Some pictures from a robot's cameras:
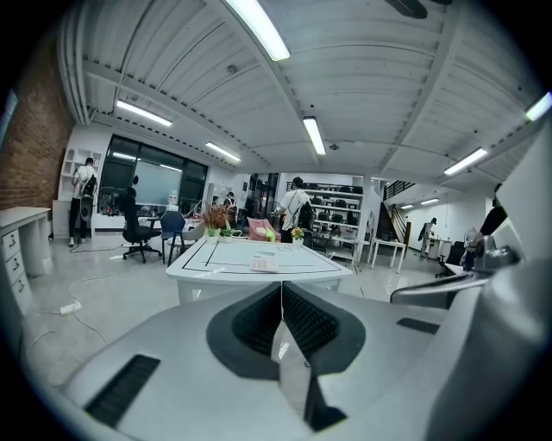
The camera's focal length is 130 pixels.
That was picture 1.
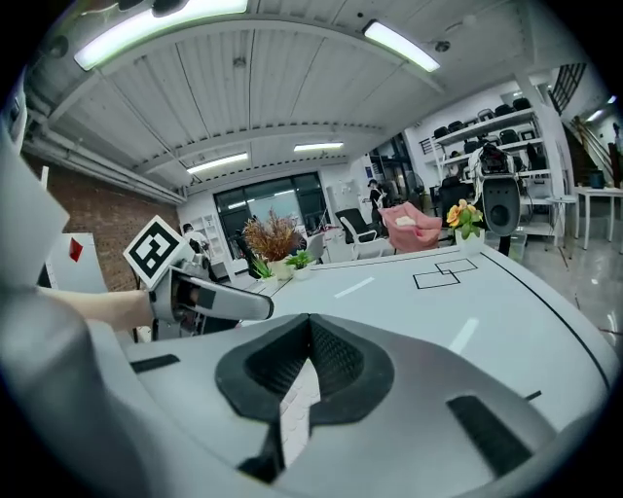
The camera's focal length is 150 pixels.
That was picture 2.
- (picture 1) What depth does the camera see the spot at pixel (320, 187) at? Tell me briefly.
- It's about 12.0 ft away.
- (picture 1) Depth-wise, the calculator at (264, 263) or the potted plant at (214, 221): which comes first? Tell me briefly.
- The calculator is nearer the lens.
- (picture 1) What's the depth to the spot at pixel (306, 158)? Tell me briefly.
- Depth: 12.1 ft.
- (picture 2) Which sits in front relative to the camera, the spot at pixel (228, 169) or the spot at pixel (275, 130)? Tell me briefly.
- The spot at pixel (275, 130) is closer.
